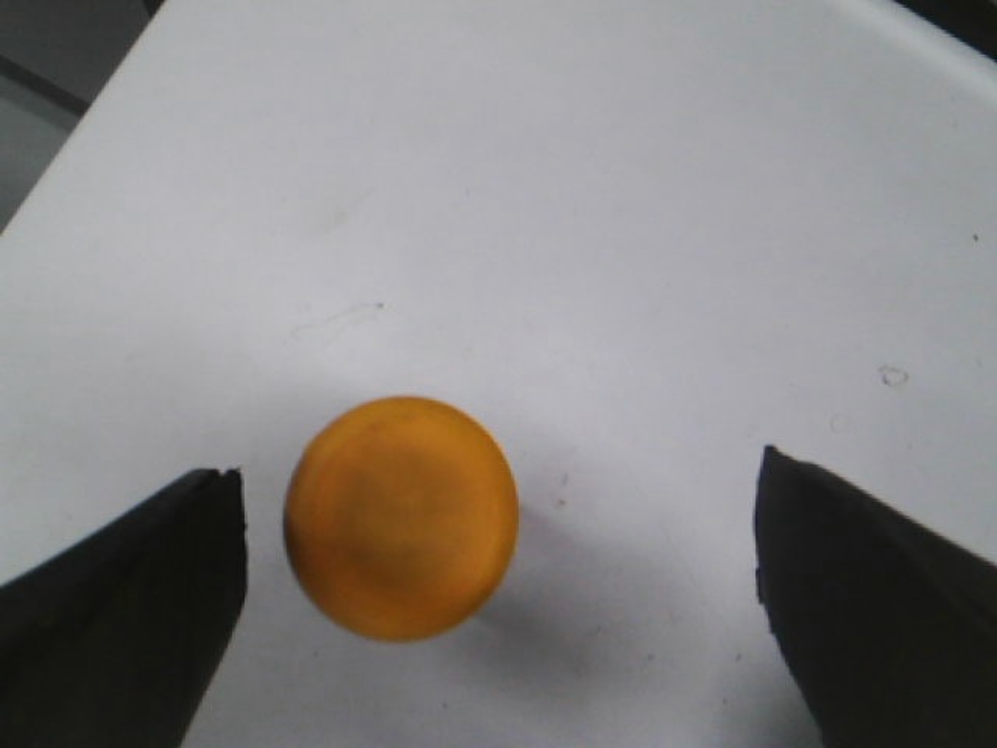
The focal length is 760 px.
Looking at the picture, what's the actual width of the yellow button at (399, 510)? That'd be about 3.8 centimetres.
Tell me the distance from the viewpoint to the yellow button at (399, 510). Roughly 12.4 centimetres.
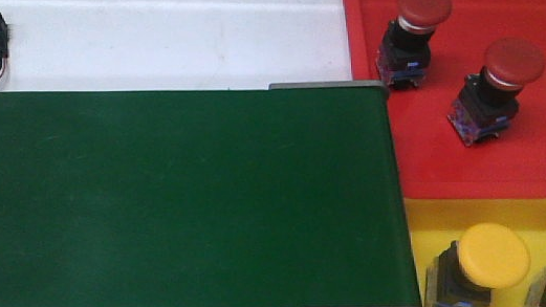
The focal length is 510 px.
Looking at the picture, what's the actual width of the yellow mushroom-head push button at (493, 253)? That'd be about 3.7 centimetres.
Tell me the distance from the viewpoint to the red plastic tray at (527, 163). Roughly 38.9 centimetres.
